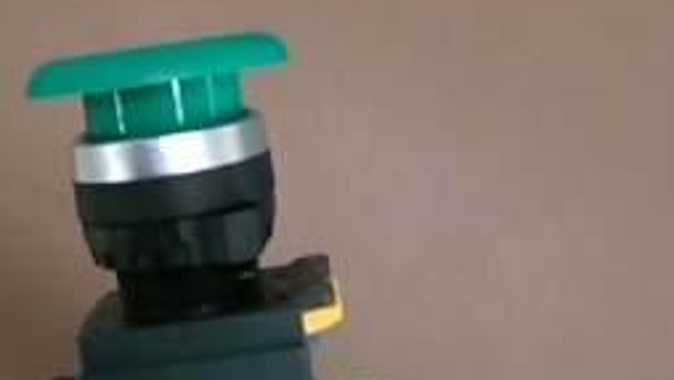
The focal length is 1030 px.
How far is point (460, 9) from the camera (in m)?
0.460
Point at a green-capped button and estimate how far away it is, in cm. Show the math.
Location: (147, 91)
Endpoints: (153, 47), (166, 131)
Span in the image = √((166 - 153)² + (131 - 47)²) = 85 px
Real span ≈ 1.2 cm
Distance from the camera = focal length × real span / span in the image = 1030 × 1.2 / 85 = 14.5 cm
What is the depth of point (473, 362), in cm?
43.8
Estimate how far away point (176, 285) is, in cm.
14.5
